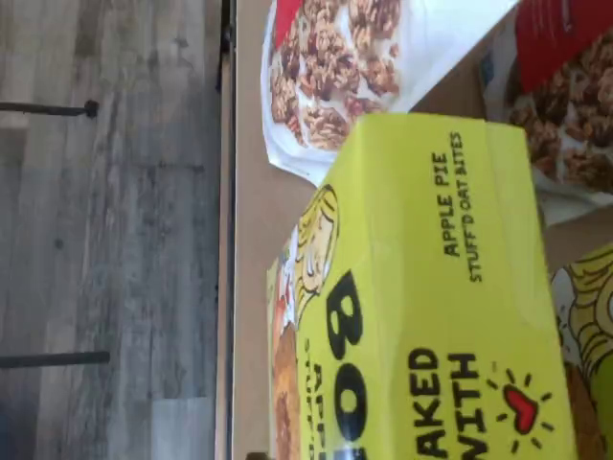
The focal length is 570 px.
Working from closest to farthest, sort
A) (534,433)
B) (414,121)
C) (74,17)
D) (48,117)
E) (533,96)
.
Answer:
(534,433), (414,121), (533,96), (48,117), (74,17)

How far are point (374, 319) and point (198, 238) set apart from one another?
0.943 m

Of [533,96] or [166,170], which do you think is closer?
[533,96]

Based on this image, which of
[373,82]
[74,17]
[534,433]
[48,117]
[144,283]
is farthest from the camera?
[74,17]

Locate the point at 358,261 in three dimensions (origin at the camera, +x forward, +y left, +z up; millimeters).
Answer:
(144, -11, -5)

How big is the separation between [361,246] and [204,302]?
0.897 meters

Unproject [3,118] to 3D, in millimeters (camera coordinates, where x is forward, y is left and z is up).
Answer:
(1067, 572, 224)

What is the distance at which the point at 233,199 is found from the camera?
1.067 ft

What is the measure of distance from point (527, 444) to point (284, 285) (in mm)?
122

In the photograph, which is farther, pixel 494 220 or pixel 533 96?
pixel 533 96

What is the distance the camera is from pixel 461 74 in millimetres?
357

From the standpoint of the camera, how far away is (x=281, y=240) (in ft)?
0.983

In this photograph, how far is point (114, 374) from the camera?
3.098 ft

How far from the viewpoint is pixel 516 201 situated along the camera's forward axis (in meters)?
0.149

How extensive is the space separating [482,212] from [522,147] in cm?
2.4

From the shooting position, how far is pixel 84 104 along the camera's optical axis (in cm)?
110.4

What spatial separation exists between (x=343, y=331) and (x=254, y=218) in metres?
0.159

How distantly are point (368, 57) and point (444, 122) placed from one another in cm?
7.4

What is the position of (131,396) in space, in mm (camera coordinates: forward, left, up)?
(937, 295, -251)

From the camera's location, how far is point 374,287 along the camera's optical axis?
5.40 inches

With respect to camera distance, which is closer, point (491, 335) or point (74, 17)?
point (491, 335)

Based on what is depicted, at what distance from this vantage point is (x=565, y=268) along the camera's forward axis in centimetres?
24.0

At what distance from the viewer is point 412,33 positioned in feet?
0.640
